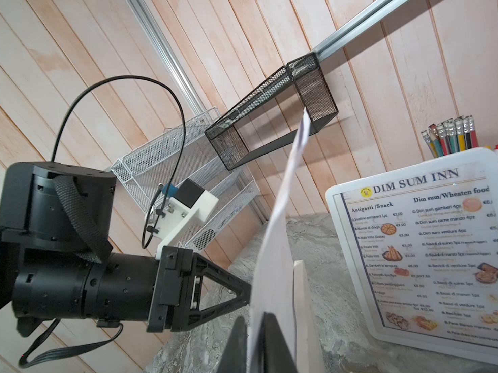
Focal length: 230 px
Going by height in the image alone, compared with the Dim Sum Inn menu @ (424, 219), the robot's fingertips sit lower.
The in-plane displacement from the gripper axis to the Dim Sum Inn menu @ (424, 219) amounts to 183 mm to the right and 43 mm down.
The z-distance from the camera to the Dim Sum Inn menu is 250 mm.
